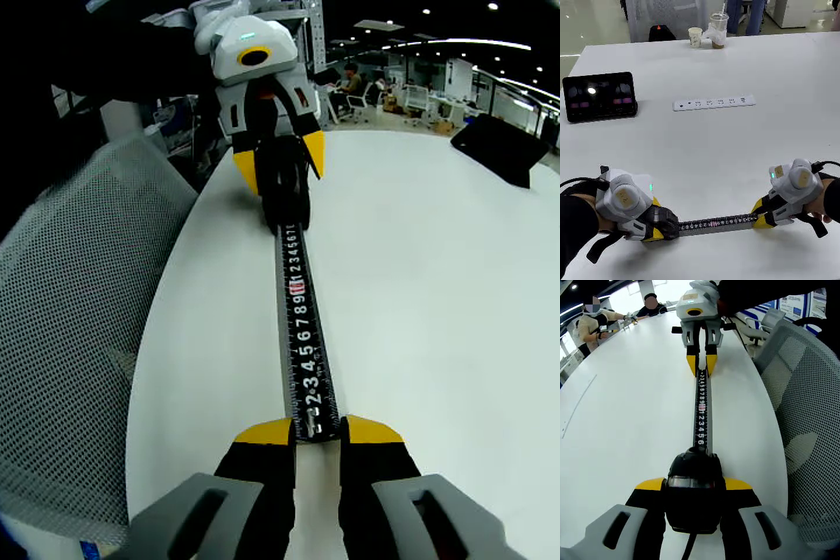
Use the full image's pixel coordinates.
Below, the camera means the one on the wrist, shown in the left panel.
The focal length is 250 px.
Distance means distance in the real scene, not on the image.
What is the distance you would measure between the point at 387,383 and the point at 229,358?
0.10 meters

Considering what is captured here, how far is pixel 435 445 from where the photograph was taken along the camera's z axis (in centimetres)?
9.5

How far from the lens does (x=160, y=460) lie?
115 mm

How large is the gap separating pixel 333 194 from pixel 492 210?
21.5cm

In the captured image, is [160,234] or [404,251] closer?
[404,251]

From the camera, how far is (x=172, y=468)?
11.1cm

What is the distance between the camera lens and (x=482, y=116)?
1.133ft

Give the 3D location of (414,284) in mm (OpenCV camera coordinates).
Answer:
(105, 2, 173)

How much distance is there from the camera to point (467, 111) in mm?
2609

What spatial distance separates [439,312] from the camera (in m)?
0.15

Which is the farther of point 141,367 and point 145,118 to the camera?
point 145,118

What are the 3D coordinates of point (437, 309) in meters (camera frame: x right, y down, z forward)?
(0.115, 0.021, 0.153)

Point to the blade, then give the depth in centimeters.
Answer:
[298, 328], 15.4 centimeters

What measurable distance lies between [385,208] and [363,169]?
0.359ft

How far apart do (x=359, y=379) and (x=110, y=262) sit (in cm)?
25.9

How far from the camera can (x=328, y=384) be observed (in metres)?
0.12

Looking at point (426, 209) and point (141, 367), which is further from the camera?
point (426, 209)

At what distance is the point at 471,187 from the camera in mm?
266
